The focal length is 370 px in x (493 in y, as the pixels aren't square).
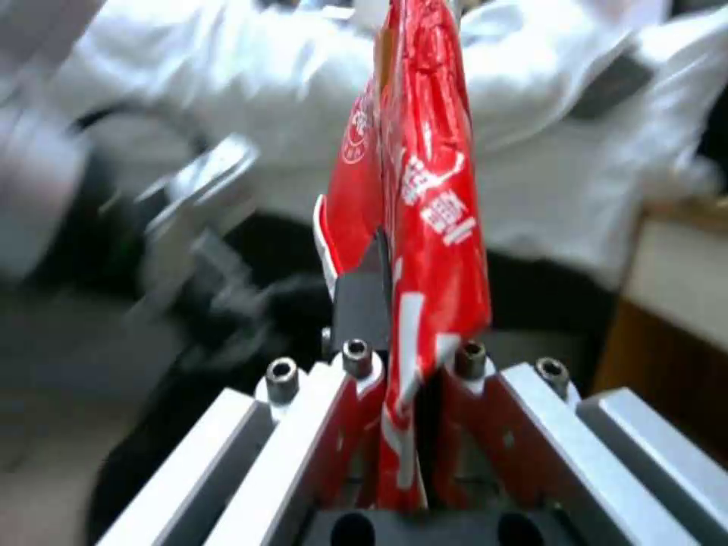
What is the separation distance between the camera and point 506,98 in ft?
2.006

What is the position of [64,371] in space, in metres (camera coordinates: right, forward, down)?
(-0.502, 0.606, 0.122)

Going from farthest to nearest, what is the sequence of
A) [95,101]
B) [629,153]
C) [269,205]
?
[629,153]
[269,205]
[95,101]

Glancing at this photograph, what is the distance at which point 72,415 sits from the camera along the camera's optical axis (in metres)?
0.623

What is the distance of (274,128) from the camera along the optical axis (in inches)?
19.34

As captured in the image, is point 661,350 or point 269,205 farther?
point 661,350

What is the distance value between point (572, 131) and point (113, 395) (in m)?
0.922

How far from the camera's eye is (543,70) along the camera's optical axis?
0.641m

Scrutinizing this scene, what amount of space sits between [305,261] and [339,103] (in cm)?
22.0

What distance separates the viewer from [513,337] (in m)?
0.792

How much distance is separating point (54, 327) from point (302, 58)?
0.504 m

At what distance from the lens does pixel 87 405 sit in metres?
0.643

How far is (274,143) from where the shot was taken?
50.2 centimetres

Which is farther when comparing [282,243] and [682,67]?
[682,67]

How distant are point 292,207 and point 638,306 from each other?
0.785m

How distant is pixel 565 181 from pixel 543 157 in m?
0.070

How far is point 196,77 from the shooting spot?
443 millimetres

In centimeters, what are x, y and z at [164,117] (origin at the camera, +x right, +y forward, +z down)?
(-24.5, 44.5, -14.3)

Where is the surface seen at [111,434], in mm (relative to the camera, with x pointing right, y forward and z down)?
(-433, 620, 206)

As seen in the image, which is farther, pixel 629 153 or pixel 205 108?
pixel 629 153

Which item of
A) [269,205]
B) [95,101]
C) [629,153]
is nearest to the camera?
[95,101]

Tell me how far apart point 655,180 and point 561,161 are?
9.25 inches

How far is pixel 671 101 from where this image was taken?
80.0 centimetres
